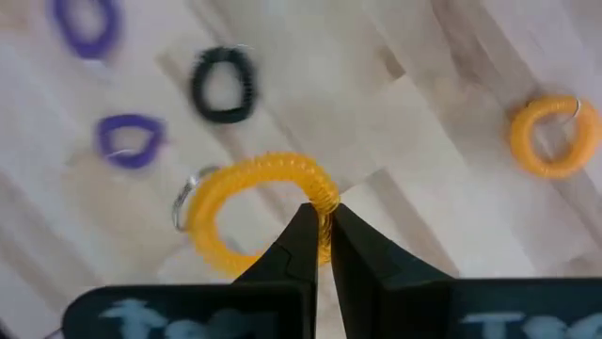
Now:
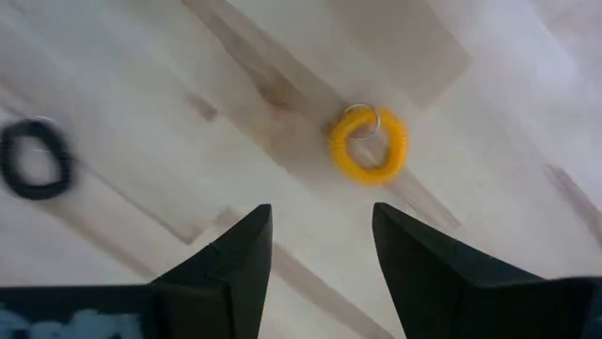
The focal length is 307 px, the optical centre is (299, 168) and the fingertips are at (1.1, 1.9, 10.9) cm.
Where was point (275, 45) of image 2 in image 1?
[483, 15]
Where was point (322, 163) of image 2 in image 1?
[494, 144]
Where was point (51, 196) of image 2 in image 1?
[229, 122]
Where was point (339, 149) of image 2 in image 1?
[520, 133]
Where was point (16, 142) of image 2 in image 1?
[214, 67]
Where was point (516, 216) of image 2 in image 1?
out of view
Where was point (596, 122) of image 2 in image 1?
out of view
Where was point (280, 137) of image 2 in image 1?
[459, 108]
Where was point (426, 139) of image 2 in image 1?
out of view
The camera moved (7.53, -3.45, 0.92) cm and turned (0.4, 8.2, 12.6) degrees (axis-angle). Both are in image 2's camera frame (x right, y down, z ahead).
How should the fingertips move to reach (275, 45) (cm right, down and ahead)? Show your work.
In image 1: (483, 15)
Lens distortion: small
With the camera's turn undone = (483, 15) rotated by (-0.4, -8.2, -12.6) degrees = (393, -2)
Parallax in x = 393 − 275 = 118 px
Pixels from centre = 393 − 299 = 94 px
Depth = (focal length × move right − pixels from centre × move ahead) ÷ parallax = (307 × 7.53 − 94 × 0.92) ÷ 118 = (2311.71 − 86.48) ÷ 118 = 2225.23 ÷ 118 = 18.9 cm
Right of the camera = (x − centre x) × depth ÷ focal length = (275 − 299) × 18.9 ÷ 307 = -1.5 cm
Down from the camera = (y − centre y) × depth ÷ focal length = (45 − 168) × 18.9 ÷ 307 = -7.6 cm
From the fingertips = (right, down, depth) − fingertips = (-1.5, -7.6, 18.9) − (1.1, 1.9, 10.9) = (-2.6, -9.5, 8.0) cm
Would the fingertips close on that exact spot? no
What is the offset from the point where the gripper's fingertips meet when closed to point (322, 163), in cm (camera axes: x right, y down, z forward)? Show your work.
In image 1: (494, 144)
Lens distortion: small
With the camera's turn undone = (494, 144) rotated by (-0.4, -8.2, -12.6) degrees = (429, 114)
Parallax in x = 429 − 322 = 107 px
Pixels from centre = 429 − 299 = 130 px
Depth = (focal length × move right − pixels from centre × move ahead) ÷ parallax = (307 × 7.53 − 130 × 0.92) ÷ 107 = (2311.71 − 119.6) ÷ 107 = 2192.11 ÷ 107 = 20.5 cm
Right of the camera = (x − centre x) × depth ÷ focal length = (322 − 299) × 20.5 ÷ 307 = 1.5 cm
Down from the camera = (y − centre y) × depth ÷ focal length = (163 − 168) × 20.5 ÷ 307 = -0.3 cm
From the fingertips = (right, down, depth) − fingertips = (1.5, -0.3, 20.5) − (1.1, 1.9, 10.9) = (0.4, -2.2, 9.6) cm
Would the fingertips close on that exact spot? no
